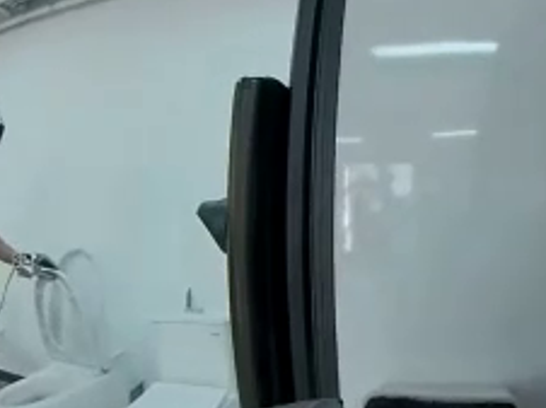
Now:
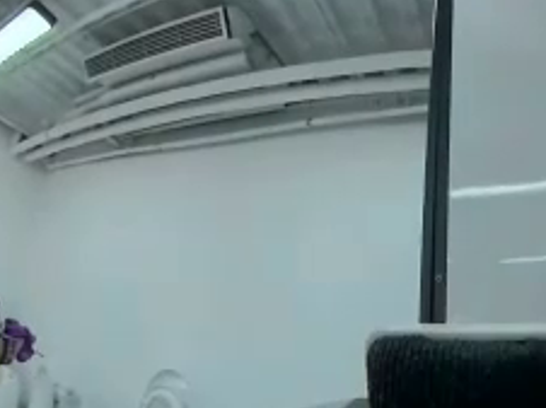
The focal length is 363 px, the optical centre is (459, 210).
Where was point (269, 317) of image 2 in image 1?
[180, 179]
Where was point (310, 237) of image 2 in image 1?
[222, 89]
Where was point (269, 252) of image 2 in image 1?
[177, 108]
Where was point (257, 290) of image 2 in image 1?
[166, 152]
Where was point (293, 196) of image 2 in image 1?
[202, 45]
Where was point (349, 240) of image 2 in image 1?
hidden
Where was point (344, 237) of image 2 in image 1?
hidden
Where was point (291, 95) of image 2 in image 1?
out of view
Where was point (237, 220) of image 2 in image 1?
[141, 77]
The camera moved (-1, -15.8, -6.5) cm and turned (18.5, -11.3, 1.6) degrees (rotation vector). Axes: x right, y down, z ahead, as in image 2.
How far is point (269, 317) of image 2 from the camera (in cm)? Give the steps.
Match in image 1: (180, 179)
Lens distortion: too large to triangulate
Depth ≈ 173.4 cm
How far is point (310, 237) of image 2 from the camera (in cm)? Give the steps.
Match in image 1: (222, 89)
Lens distortion: too large to triangulate
Depth ≈ 188.1 cm
